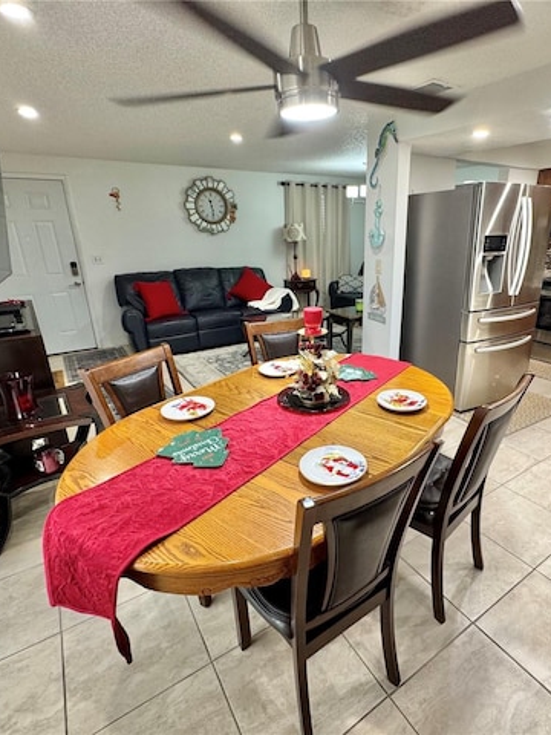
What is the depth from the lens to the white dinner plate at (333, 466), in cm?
115.1
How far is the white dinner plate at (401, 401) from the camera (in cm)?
158.3
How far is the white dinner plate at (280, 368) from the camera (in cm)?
199.0
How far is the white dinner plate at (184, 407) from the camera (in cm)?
154.1
